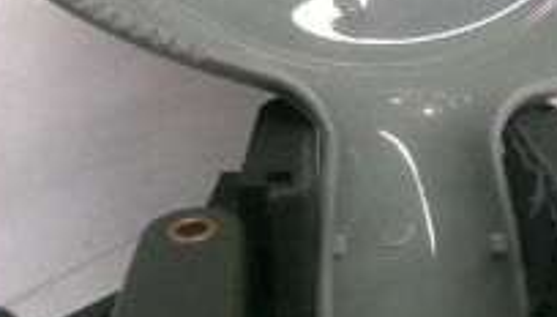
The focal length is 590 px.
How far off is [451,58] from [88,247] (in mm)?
103

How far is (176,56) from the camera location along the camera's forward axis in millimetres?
95

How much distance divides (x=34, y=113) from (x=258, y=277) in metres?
0.121

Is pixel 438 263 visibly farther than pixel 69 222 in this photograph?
No

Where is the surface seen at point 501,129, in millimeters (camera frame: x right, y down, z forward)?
(37, -5, 94)

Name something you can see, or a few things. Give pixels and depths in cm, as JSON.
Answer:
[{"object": "pan", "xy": [408, 280], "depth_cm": 8.6}]

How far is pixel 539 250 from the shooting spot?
0.080m

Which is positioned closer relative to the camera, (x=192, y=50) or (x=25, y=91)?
(x=192, y=50)

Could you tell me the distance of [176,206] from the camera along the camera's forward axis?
0.166m

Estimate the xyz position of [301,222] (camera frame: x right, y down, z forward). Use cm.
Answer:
(0.3, 0.9, 7.9)

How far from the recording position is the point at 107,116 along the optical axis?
18.1 cm

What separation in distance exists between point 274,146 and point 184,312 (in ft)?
0.110

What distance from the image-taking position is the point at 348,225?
92 millimetres

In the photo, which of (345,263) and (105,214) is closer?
(345,263)

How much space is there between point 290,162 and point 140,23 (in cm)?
3.3

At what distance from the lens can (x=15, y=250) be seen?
15.8 centimetres

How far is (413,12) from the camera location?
0.126m

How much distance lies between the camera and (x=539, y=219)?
80 mm
